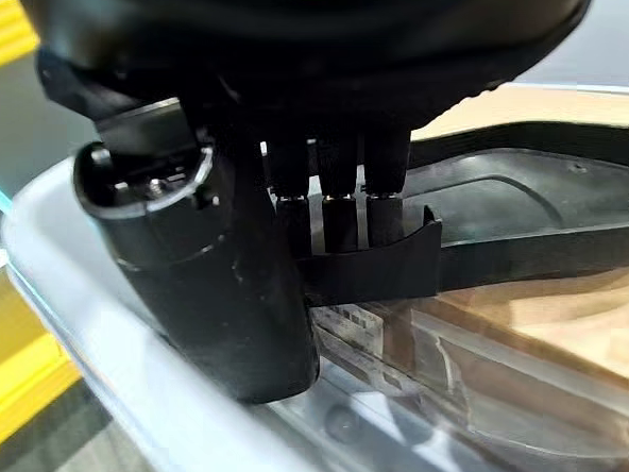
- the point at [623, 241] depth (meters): 0.126
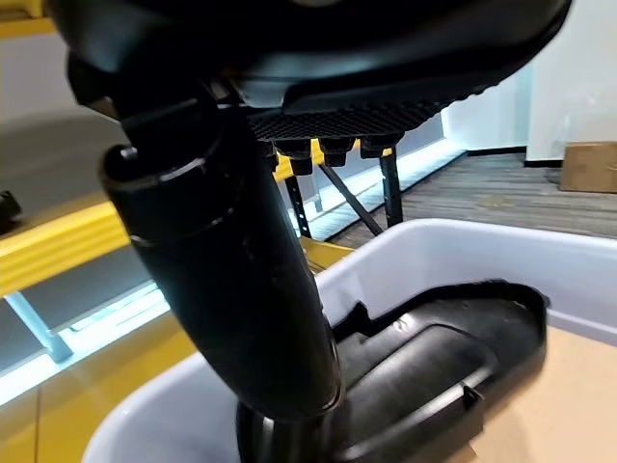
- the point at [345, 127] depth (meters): 0.080
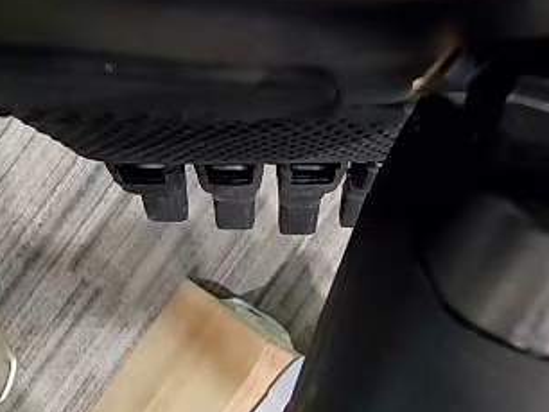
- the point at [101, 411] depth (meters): 0.647
